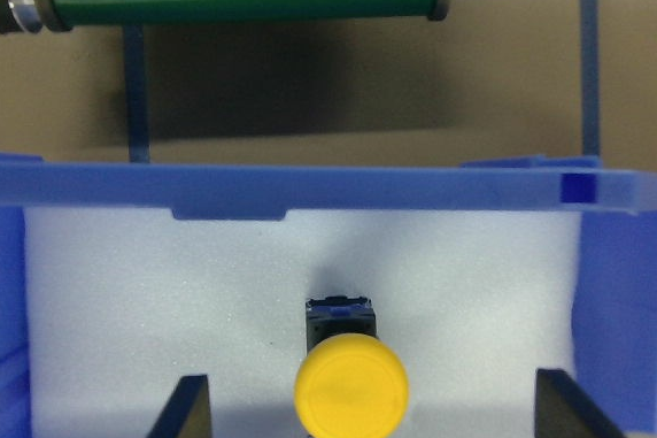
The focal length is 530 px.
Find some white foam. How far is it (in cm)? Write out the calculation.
Position in the image: (147, 299)
Opposite edges: (30, 337), (570, 337)
Apparent span = 570 − 30 = 540 px
True span ≈ 26.0 cm
Distance = focal length × true span ÷ apparent span = 530 × 26.0 ÷ 540 = 25.5 cm
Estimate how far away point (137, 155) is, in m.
0.274
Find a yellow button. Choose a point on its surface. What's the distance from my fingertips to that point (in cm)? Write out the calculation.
Where the fingertips would meet: at (369, 384), depth ≈ 16.0 cm
Yellow button: at (352, 386), depth ≈ 19.4 cm
Ahead = object depth − fingertip depth = 19.4 − 16.0 = 3.4 cm
Right of the fingertips ≈ -0.4 cm
Down from the fingertips ≈ 1.3 cm
Distance = √(ahead² + right² + down²) = √(3.4² + (-0.4)² + 1.3²) = 3.7 cm
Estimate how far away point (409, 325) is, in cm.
26.0
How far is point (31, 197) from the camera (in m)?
0.137
